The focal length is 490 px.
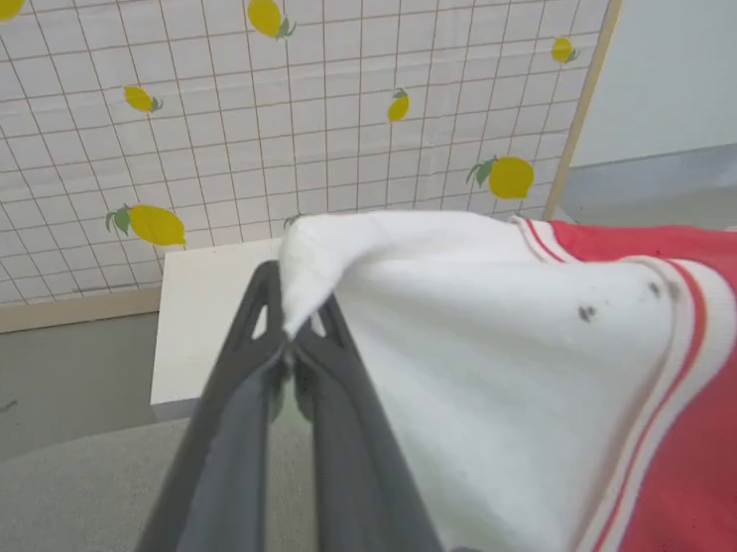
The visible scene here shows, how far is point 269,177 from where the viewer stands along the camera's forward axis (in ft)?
2.409

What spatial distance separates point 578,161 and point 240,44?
80.9 centimetres

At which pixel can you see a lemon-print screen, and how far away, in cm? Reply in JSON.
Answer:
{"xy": [233, 99], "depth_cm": 63.2}

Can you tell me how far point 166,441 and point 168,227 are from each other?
47.7cm

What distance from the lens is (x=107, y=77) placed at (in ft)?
1.839

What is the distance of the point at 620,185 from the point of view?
4.010 feet

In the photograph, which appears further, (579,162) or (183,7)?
(579,162)

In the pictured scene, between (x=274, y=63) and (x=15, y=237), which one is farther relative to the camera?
(x=15, y=237)

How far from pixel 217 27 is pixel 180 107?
11.9cm

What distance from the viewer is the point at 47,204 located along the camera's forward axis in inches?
25.67

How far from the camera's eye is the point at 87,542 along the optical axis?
0.919 feet

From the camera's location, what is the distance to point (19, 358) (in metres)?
0.774

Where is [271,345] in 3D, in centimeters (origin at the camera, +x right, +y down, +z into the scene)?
(-1.7, 1.2, 8.6)

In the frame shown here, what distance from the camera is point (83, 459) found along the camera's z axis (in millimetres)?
327

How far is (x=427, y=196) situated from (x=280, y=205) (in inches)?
9.73

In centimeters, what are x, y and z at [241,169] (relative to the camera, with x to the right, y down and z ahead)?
(-19.1, -16.1, 71.0)

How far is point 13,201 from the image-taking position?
2.077 feet
